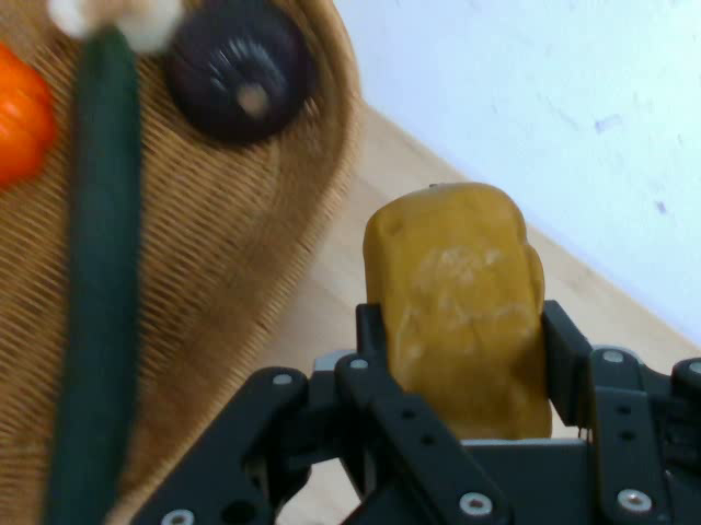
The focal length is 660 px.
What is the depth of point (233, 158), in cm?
40.8
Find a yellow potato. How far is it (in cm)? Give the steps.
Pixel: (458, 318)
Opposite edges: (383, 318), (543, 307)
Apparent size = sqrt((543 - 383)^2 + (318 - 307)^2) = 160 px
Actual size: about 4.3 cm
Depth = focal length * actual size / apparent size = 660 * 4.3 / 160 = 17.7 cm
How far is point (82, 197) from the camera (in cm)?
33.3
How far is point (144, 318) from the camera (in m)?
0.377
